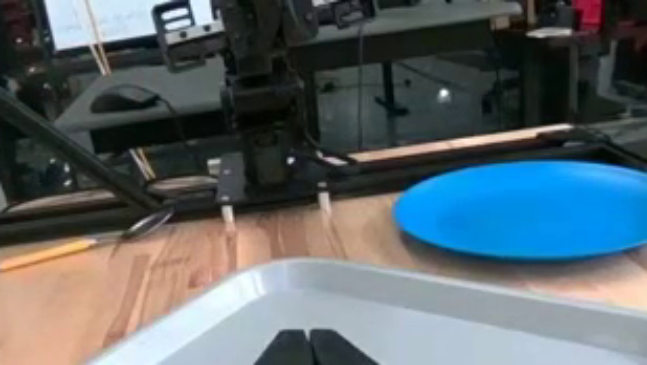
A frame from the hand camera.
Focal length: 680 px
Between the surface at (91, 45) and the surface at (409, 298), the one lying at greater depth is the surface at (91, 45).
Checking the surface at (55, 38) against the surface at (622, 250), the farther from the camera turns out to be the surface at (55, 38).
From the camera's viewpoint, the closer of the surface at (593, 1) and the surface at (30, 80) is the surface at (593, 1).
